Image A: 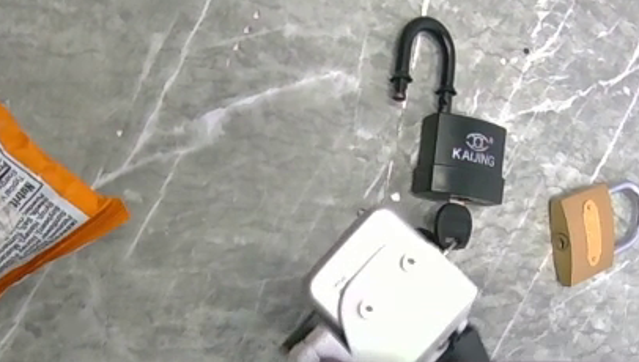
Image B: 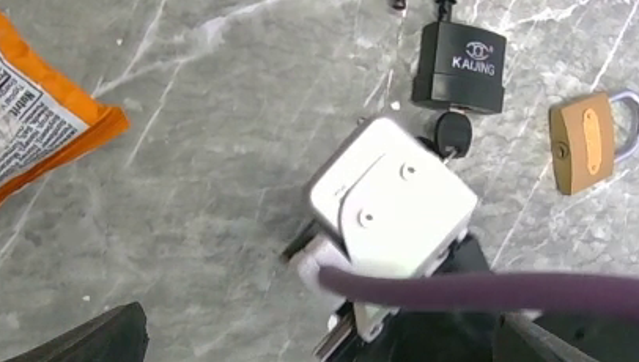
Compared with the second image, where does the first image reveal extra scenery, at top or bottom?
top
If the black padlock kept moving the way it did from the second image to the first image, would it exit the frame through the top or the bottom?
the bottom
